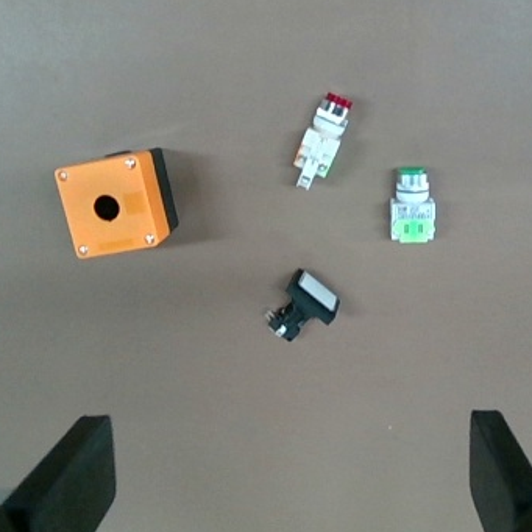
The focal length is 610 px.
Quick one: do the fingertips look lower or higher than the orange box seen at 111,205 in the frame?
In the frame, the fingertips appear lower than the orange box seen at 111,205.
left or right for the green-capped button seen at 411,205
Pretty sure it's right.
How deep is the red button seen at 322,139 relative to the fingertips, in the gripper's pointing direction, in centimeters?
Roughly 35.8 centimeters.
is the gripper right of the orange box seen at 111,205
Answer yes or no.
yes
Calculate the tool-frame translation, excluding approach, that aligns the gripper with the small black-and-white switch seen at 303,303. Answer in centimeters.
The gripper should go 1.8 centimeters left and 6.4 centimeters down.
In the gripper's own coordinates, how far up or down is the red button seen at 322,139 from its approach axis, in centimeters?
For the arm to point straight at the red button seen at 322,139, its up/down shift in the gripper's frame is 8.1 centimeters up.
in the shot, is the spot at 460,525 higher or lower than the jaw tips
In the shot, the spot at 460,525 appears lower than the jaw tips.
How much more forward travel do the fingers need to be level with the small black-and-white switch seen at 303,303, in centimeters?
About 37.1 centimeters.
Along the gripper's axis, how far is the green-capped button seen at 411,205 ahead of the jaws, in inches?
Approximately 14.4 inches.
